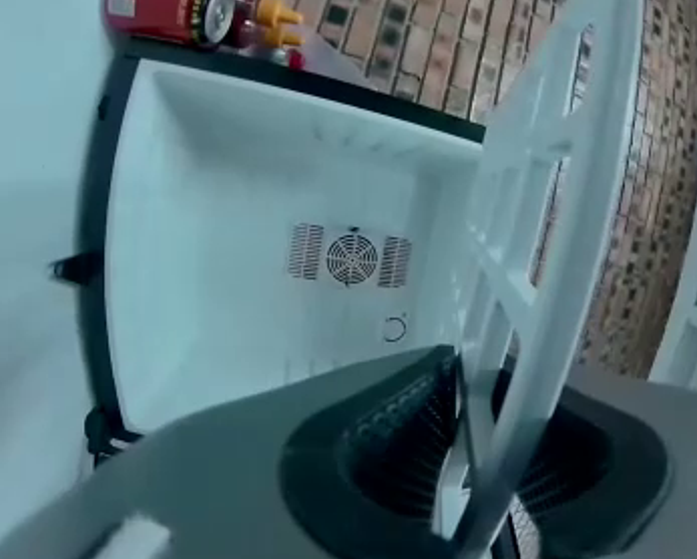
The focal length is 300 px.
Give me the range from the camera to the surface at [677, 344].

approximately 947 millimeters

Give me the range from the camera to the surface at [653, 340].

approximately 889 millimeters

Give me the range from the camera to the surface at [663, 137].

approximately 578 millimeters

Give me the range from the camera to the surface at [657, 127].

approximately 567 millimeters

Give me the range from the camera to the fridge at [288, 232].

approximately 490 millimeters

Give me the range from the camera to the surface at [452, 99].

approximately 549 millimeters

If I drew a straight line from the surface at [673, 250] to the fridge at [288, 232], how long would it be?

approximately 1371 millimeters

